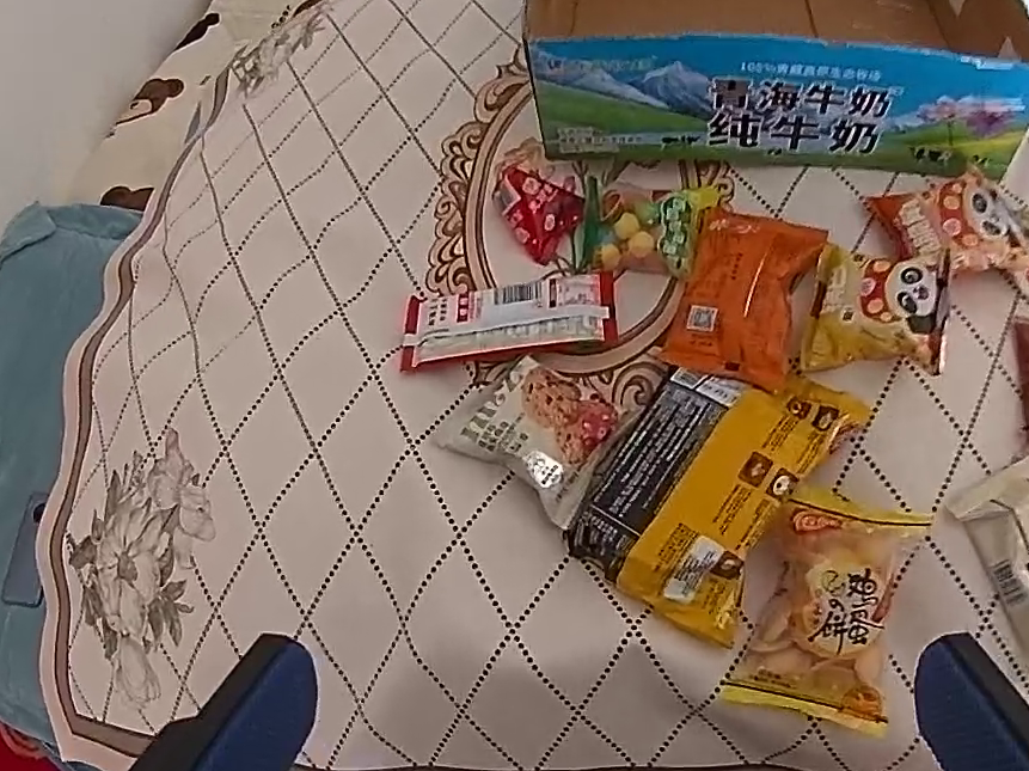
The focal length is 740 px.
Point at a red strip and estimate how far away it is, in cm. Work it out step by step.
Location: (504, 322)
Edges: (402, 333), (614, 305)
Size in pixels = √((614 - 402)² + (333 - 305)²) = 214 px
Physical size ≈ 13.6 cm
Depth = focal length × physical size / size in pixels = 740 × 13.6 / 214 = 47.0 cm
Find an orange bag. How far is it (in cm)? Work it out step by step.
Location: (740, 298)
Edges: (686, 281), (795, 310)
Size in pixels = √((795 - 686)² + (310 - 281)²) = 113 px
Physical size ≈ 6.7 cm
Depth = focal length × physical size / size in pixels = 740 × 6.7 / 113 = 43.9 cm
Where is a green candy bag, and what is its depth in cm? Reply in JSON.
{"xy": [650, 230], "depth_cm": 45.0}
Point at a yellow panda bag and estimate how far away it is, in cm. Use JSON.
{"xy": [883, 313], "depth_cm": 37.1}
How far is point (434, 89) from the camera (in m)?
0.524
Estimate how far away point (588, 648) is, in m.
0.378
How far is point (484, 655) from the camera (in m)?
0.383
